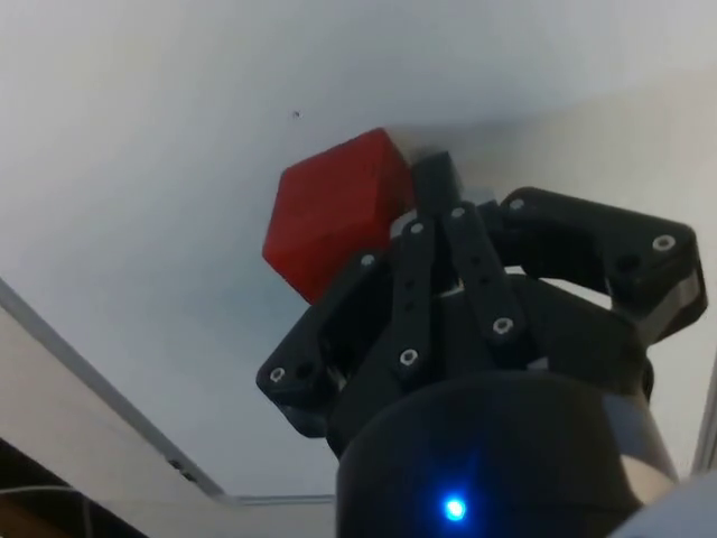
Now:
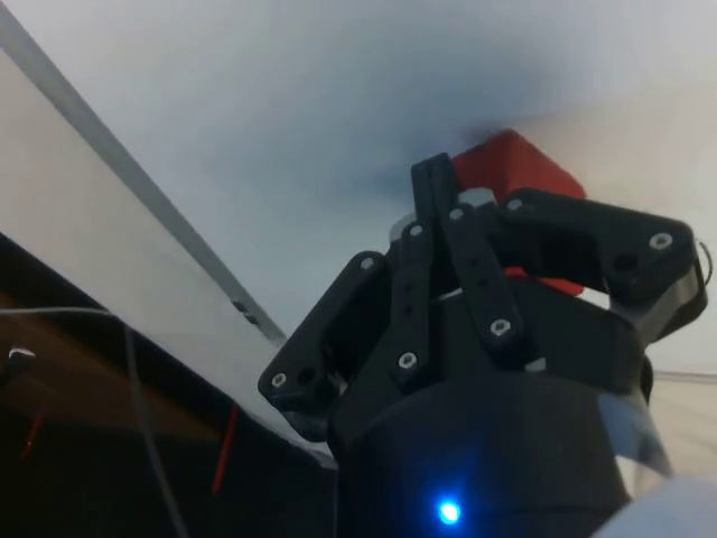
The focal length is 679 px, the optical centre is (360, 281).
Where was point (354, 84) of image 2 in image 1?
[222, 274]
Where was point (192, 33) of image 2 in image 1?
[99, 248]
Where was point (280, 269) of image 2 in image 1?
[202, 425]
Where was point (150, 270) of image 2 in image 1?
[94, 438]
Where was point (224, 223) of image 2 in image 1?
[148, 389]
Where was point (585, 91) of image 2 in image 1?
hidden
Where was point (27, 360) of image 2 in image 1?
out of view
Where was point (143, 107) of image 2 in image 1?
[71, 302]
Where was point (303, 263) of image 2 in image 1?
[219, 418]
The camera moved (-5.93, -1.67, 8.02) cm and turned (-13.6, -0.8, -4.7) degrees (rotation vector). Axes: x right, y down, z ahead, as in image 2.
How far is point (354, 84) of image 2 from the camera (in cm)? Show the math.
Match in image 1: (222, 274)
Lens distortion: small
Without the rotation = (222, 274) rotated by (13.6, 0.8, 4.7) degrees = (235, 98)
Parallax in x = 235 − 354 = -119 px
Pixels from centre = 235 − 360 = -125 px
Depth = (focal length × move right − pixels from centre × move ahead) ÷ parallax = (679 × (-5.93) − (-125) × 8.02) ÷ (-119) = (-4026.47 − (-1002.5)) ÷ (-119) = -3023.97 ÷ (-119) = 25.4 cm
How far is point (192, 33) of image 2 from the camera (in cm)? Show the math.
Match in image 1: (99, 248)
Lens distortion: small
Without the rotation = (99, 248) rotated by (13.6, 0.8, 4.7) degrees = (109, 60)
Parallax in x = 109 − 192 = -83 px
Pixels from centre = 109 − 360 = -251 px
Depth = (focal length × move right − pixels from centre × move ahead) ÷ parallax = (679 × (-5.93) − (-251) × 8.02) ÷ (-83) = (-4026.47 − (-2013.02)) ÷ (-83) = -2013.45 ÷ (-83) = 24.3 cm
